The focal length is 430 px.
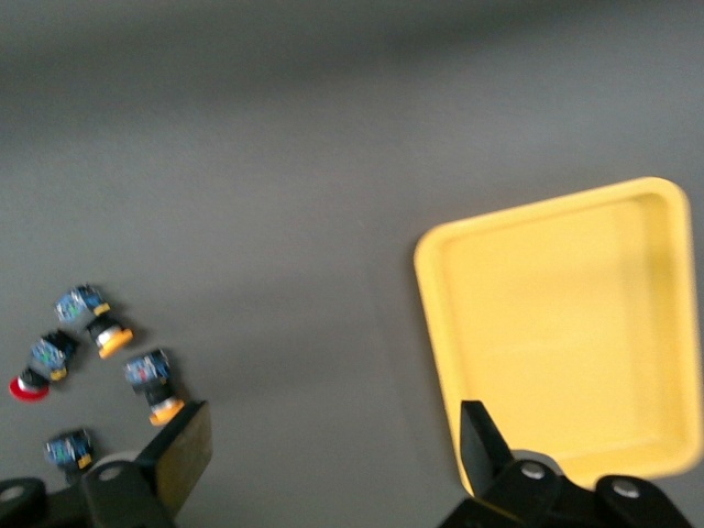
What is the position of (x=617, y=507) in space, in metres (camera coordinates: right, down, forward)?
(0.056, 0.051, 0.089)

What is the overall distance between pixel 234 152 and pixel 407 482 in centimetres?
43.6

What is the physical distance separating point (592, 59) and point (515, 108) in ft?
0.27

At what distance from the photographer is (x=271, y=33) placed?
41.3cm

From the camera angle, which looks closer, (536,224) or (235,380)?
(536,224)

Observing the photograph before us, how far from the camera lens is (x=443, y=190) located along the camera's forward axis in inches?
17.25

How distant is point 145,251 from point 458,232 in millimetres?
337

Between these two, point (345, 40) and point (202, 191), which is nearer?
point (345, 40)

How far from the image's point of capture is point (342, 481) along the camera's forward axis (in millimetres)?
525

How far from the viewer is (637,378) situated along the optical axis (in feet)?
1.56

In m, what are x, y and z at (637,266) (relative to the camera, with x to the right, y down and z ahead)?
(0.298, 0.001, 0.446)

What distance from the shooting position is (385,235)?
0.45m

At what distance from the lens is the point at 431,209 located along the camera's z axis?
443 mm

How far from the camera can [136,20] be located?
0.42 metres

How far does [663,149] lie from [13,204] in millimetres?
686

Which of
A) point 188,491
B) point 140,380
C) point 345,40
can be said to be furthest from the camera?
point 140,380

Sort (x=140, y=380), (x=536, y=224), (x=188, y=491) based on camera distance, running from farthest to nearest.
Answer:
(x=140, y=380) > (x=536, y=224) > (x=188, y=491)

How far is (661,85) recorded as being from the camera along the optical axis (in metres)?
0.41

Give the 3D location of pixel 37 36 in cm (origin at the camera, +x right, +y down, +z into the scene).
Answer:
(-31.8, -22.9, 42.3)

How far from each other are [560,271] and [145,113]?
0.46 metres

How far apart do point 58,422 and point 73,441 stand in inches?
1.59

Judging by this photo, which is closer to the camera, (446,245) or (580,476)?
(446,245)

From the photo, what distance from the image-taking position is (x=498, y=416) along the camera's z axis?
0.49 m
